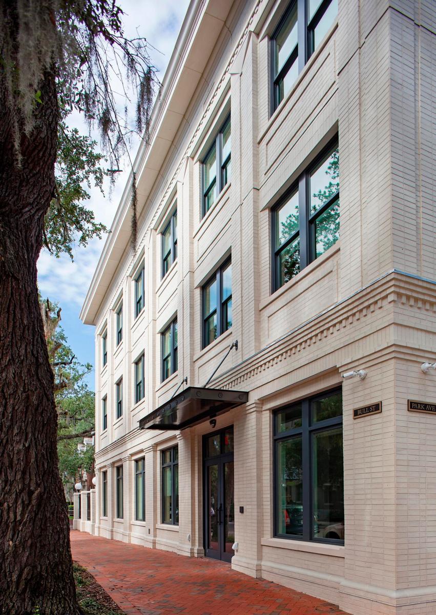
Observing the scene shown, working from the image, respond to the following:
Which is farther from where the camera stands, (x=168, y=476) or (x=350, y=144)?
(x=168, y=476)

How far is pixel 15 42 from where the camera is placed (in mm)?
4883

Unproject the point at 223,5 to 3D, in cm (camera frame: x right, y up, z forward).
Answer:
(13, 706, 1327)

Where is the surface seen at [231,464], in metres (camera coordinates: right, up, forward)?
(0.31, -3.52, 12.74)

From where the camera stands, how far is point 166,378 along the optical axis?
18938 mm

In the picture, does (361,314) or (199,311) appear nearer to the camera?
(361,314)

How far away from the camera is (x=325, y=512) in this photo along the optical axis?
8.66m

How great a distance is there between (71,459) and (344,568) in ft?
134

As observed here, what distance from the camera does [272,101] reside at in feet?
38.7

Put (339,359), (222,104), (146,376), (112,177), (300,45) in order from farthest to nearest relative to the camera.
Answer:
(146,376), (222,104), (300,45), (339,359), (112,177)

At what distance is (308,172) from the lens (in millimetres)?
10094

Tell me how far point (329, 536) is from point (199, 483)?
6517 mm

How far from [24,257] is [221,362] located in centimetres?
677

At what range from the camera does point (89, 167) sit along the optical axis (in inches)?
505

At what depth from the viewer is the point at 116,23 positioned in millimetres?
6148

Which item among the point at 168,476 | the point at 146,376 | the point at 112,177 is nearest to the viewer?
the point at 112,177

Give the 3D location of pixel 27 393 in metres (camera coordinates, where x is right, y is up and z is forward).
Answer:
(-1.93, -0.87, 5.77)

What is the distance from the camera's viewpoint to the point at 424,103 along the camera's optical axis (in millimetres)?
7977

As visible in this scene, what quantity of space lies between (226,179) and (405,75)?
699cm

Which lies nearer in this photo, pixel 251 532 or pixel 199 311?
pixel 251 532

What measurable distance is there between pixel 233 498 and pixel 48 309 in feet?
32.1

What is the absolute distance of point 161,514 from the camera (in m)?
18.4

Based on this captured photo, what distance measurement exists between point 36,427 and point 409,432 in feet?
14.4
